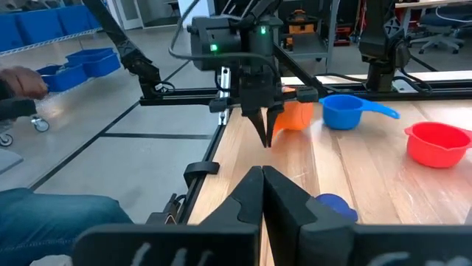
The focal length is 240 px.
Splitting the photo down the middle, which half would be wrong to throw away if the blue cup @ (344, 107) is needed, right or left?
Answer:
right
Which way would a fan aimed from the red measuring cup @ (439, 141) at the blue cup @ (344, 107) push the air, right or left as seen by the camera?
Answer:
left
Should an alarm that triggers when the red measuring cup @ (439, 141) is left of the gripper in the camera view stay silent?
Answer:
yes
